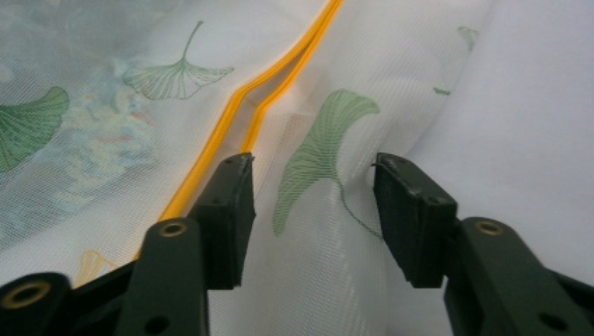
Input: Please report the distance between the lens and point x=387, y=304. [cm]
Output: 8.9 cm.
Input: camera to point x=153, y=147 longer than camera to point x=380, y=31?
Output: No.
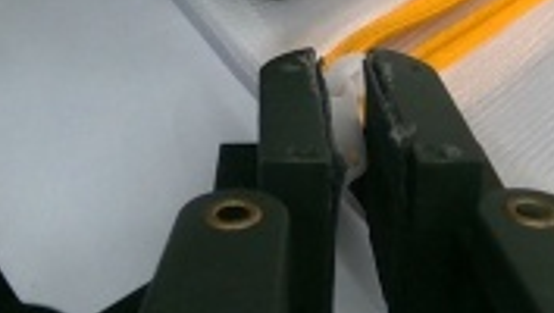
Input: Please report the distance between the lens and point x=220, y=223. [cm]
Output: 6.8 cm.
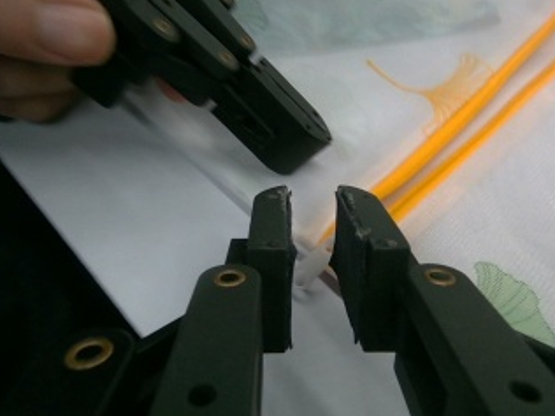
Input: Please report the distance between the lens and point x=501, y=208. [cm]
Output: 13.7 cm.
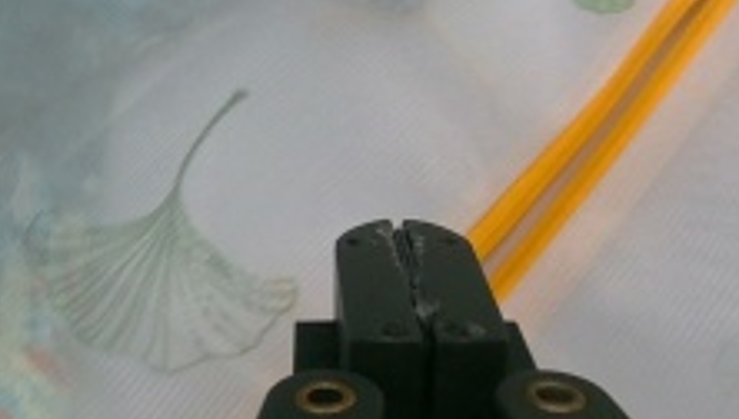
Input: Please report the distance between the lens and point x=471, y=34. [cm]
Output: 18.5 cm.
